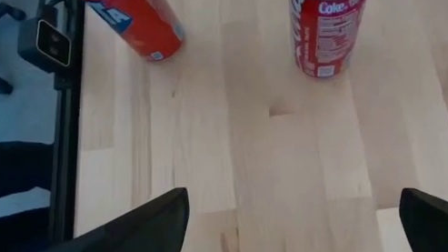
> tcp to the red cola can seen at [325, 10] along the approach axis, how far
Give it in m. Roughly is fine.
0.16 meters or so.
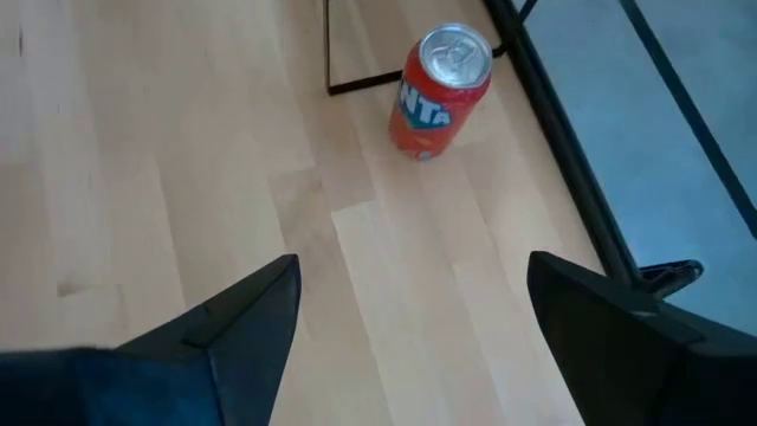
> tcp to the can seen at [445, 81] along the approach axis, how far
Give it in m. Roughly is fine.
0.19 meters or so.
